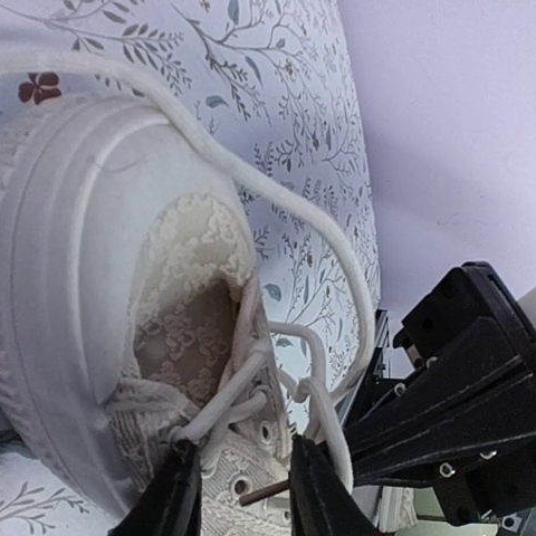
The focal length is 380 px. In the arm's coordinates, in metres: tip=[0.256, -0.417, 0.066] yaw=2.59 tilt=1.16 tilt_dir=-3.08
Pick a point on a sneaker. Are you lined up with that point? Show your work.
Sneaker: pixel (107, 278)
Going straight down, the gripper lands at: (219, 450)
Error right in the image ~ -0.037 m
Error up in the image ~ 0.047 m
Image right, in the arm's axes = (cos(yaw), sin(yaw)) = (cos(2.59), sin(2.59)) = (-0.852, 0.524)
Image up, in the arm's axes = (-sin(yaw), cos(yaw)) = (-0.524, -0.852)
Move = error right * image right + error up * image up = -0.037 * (-0.852, 0.524) + 0.047 * (-0.524, -0.852) = (0.007, -0.059) m
Target = tip + move = (0.256, -0.417) + (0.007, -0.059) = (0.263, -0.476) m
Distance to move = sqrt(0.007**2 + (-0.059)**2) = 0.059 m
Lined up (within 0.02 m)? 0.059 >= 0.02, so no
